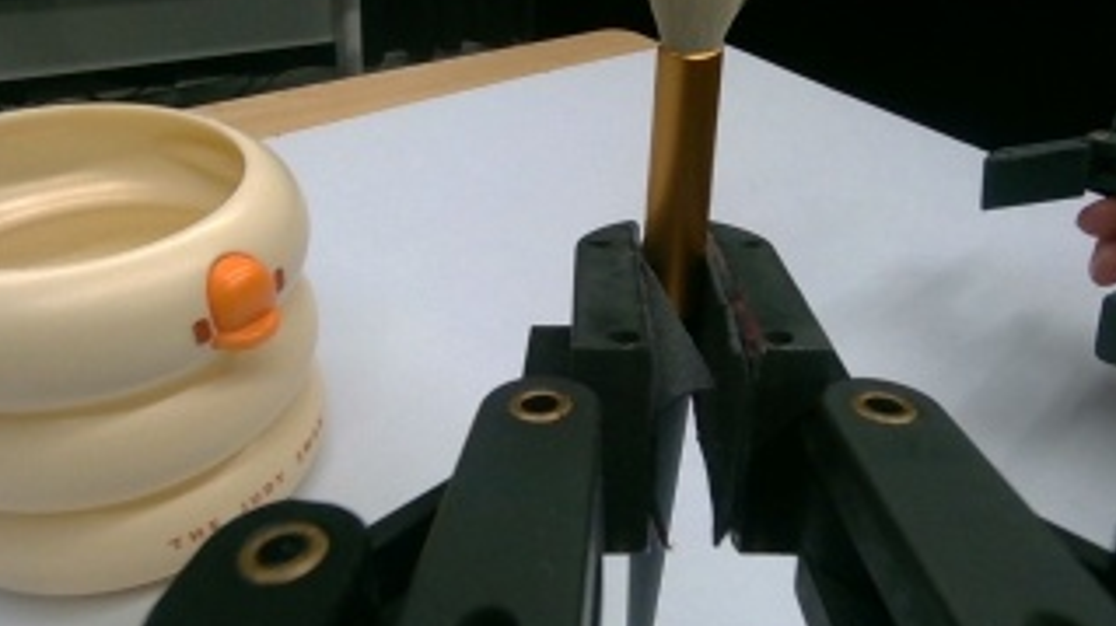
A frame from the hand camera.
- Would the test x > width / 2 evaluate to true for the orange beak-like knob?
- no
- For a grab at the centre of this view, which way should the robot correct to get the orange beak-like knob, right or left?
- left
